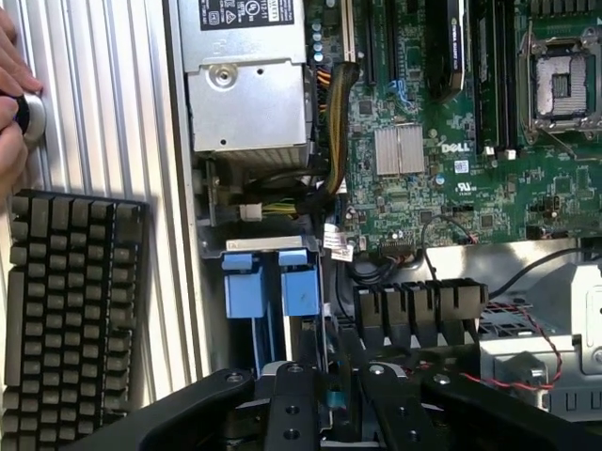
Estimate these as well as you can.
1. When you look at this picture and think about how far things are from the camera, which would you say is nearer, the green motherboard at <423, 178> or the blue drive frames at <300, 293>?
The blue drive frames.
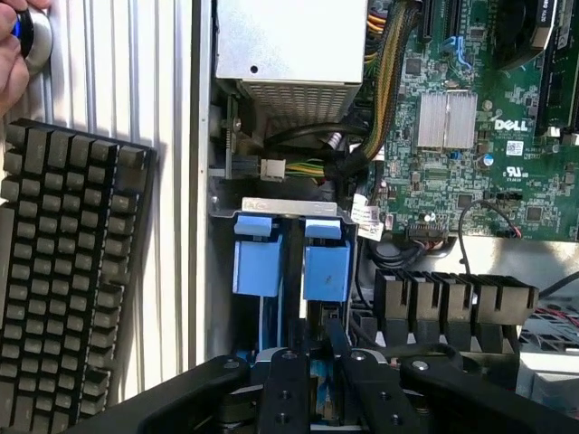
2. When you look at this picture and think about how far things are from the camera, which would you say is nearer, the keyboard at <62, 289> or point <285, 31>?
Point <285, 31>.
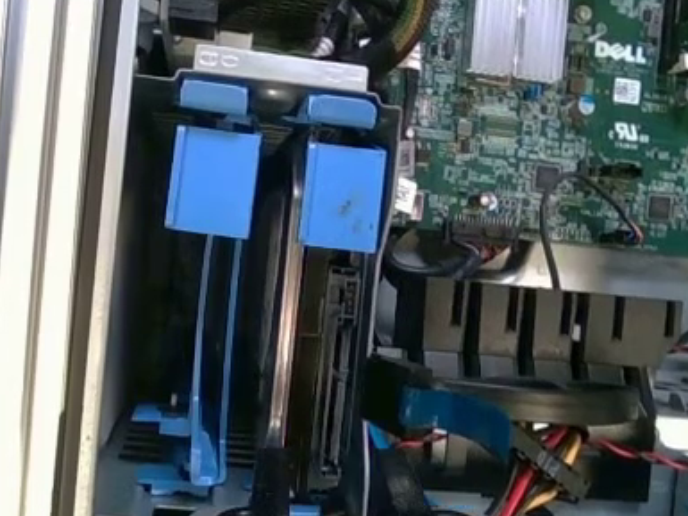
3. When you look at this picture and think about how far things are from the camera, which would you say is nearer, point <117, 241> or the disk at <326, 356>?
Point <117, 241>.
